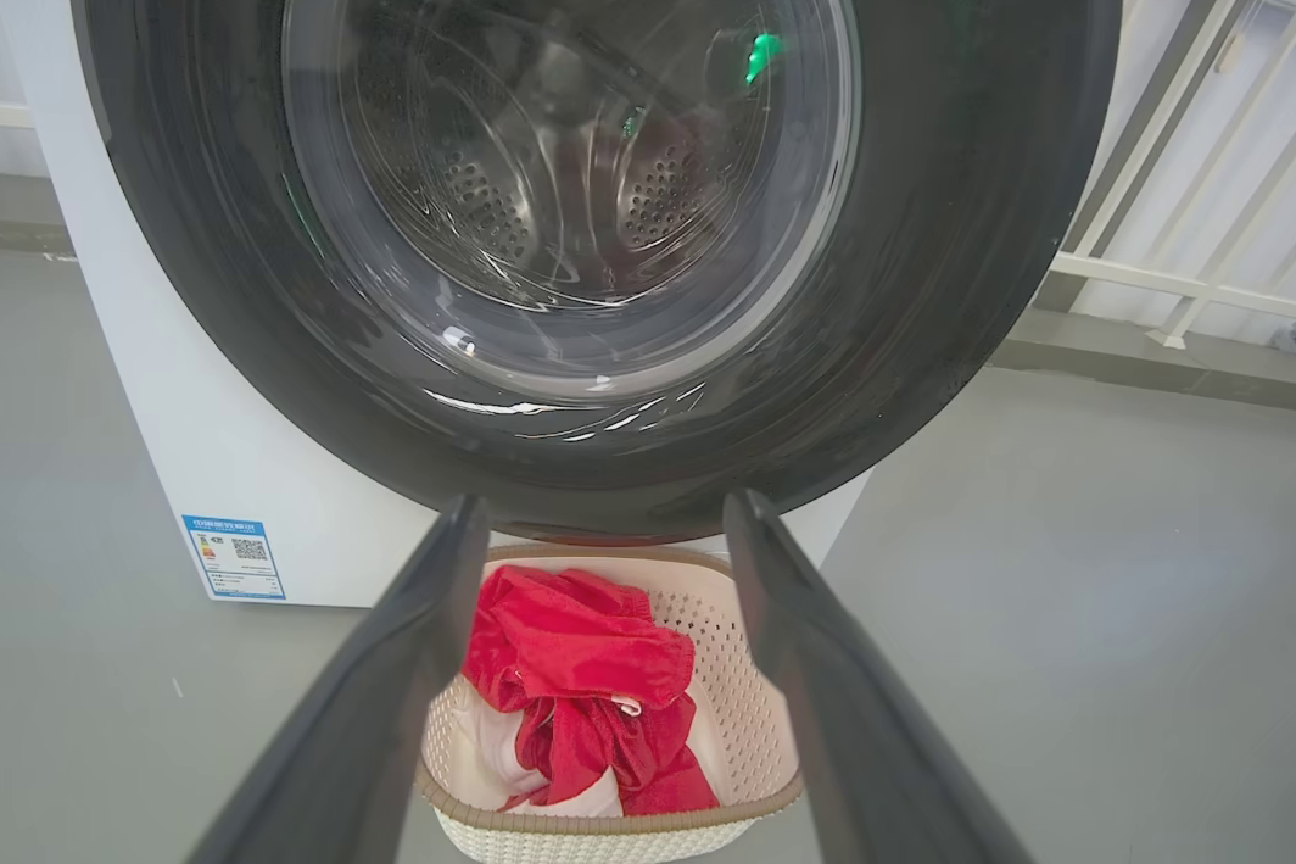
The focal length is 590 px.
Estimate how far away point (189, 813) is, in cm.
42.9
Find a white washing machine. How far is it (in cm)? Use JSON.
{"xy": [413, 228], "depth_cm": 38.6}
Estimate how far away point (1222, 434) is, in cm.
110.6
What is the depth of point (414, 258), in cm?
39.5
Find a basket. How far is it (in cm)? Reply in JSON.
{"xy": [683, 579], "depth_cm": 53.3}
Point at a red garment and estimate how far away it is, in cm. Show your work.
Position in the image: (570, 646)
Edge pixels: (491, 705), (691, 673)
Span in pixels = √((691 − 491)² + (705 − 673)²) = 203 px
True span ≈ 15.5 cm
Depth = focal length × true span ÷ span in pixels = 590 × 15.5 ÷ 203 = 45.0 cm
